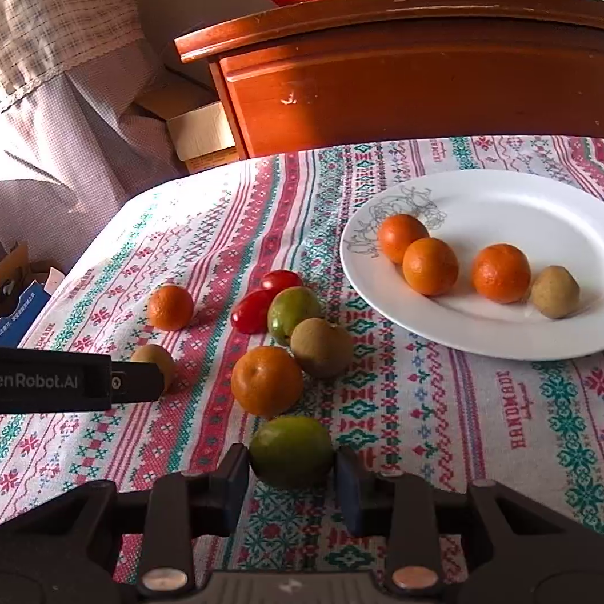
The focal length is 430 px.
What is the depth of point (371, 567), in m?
0.135
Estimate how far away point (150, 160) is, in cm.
55.2
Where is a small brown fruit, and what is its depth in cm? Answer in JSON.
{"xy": [556, 291], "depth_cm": 17.4}
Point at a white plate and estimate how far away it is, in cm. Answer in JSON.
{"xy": [494, 330], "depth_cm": 18.7}
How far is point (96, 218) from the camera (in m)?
0.559
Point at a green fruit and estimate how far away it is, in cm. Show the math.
Pixel: (291, 452)
Opposite edges: (285, 415), (298, 488)
Size in the image = sqrt((298 - 285)^2 + (488 - 415)^2) = 74 px
Real size ≈ 2.5 cm
Depth = focal length * real size / size in the image = 430 * 2.5 / 74 = 14.5 cm
